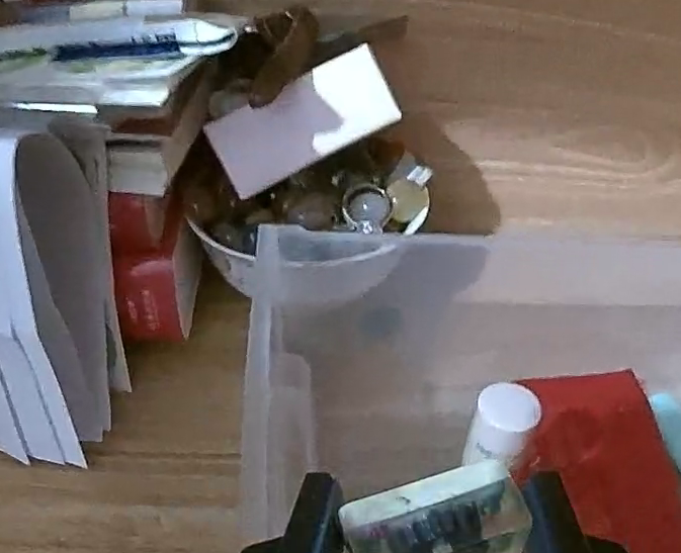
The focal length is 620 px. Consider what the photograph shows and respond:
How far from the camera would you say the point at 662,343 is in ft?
0.812

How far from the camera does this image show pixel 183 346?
0.900ft

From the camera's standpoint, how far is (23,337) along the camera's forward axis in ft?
0.574

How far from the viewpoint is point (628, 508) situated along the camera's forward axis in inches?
7.34

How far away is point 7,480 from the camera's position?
0.211 m

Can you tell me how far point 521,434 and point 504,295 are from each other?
101 mm

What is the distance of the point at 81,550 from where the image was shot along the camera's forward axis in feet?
0.629

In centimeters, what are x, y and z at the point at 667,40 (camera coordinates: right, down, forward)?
(17.4, -13.5, 29.2)

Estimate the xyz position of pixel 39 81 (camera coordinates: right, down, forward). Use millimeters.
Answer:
(-95, -61, 171)

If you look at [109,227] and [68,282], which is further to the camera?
[109,227]

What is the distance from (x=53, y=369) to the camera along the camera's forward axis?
7.25 inches

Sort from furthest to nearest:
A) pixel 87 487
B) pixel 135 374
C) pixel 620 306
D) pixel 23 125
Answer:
pixel 135 374
pixel 620 306
pixel 87 487
pixel 23 125

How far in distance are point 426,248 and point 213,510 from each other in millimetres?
120

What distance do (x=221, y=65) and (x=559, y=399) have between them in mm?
189

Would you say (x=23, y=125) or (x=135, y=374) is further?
(x=135, y=374)

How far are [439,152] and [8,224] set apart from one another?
0.235m

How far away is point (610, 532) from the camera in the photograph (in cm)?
18.0
